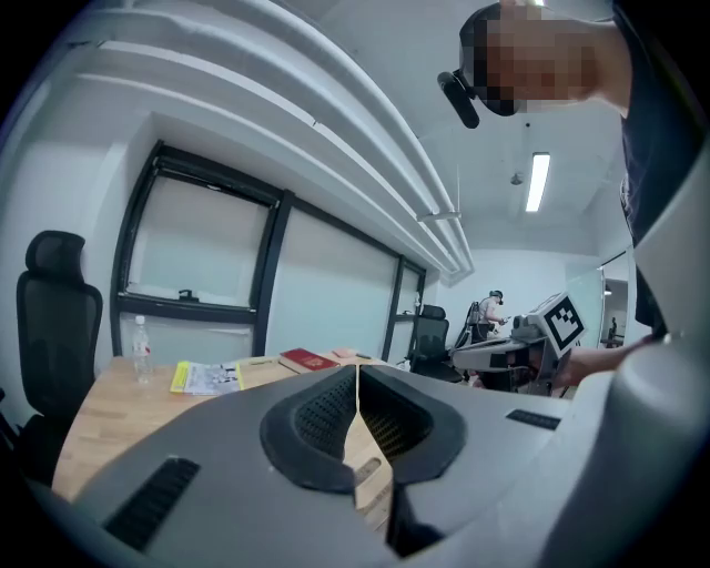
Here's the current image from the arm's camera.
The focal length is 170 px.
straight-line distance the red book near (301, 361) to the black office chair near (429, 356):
158.3 cm
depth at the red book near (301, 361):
76.6 cm
